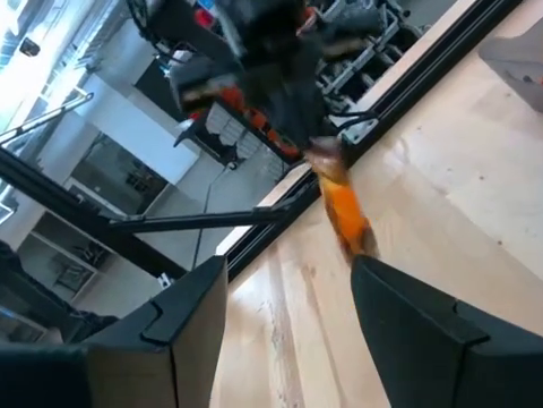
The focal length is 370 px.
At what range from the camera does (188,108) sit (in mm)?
324

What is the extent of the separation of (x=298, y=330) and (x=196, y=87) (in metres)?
0.30

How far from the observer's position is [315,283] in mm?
477

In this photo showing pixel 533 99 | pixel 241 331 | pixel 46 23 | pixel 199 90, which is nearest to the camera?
pixel 199 90

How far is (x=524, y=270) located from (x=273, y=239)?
0.41 meters

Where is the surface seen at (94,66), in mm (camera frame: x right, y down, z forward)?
(-2329, -1807, 4671)

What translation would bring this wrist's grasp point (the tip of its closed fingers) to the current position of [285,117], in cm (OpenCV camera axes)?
(0.7, -9.2, 20.0)

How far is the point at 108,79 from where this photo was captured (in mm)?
4748

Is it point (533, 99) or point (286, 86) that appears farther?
point (533, 99)

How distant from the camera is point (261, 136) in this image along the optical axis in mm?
2703

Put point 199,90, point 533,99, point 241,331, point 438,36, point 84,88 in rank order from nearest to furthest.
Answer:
point 199,90 → point 533,99 → point 241,331 → point 438,36 → point 84,88

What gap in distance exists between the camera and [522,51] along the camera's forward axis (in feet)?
1.16

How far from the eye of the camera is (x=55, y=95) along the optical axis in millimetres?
4574

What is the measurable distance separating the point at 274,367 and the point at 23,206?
5.38 m

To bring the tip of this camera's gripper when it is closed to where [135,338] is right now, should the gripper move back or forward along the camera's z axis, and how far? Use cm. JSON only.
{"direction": "back", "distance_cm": 5.2}

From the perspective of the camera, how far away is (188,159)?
5253 millimetres

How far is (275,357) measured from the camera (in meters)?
0.44

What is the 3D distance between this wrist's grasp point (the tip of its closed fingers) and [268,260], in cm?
51.3

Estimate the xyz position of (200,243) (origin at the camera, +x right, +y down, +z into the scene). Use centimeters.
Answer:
(-74.0, 40.7, 377.5)

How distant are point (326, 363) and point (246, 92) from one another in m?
0.28

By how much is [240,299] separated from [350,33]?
43.9cm

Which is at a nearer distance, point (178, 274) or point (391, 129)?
point (391, 129)

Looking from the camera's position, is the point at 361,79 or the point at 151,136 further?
the point at 151,136

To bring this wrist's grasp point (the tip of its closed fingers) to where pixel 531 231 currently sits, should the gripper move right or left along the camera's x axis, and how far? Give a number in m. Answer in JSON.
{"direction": "right", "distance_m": 0.200}

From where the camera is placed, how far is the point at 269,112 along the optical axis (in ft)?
1.07

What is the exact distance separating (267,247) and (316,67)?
0.39 m

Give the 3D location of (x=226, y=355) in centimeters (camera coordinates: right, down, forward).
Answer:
(-6.7, 22.3, 53.5)
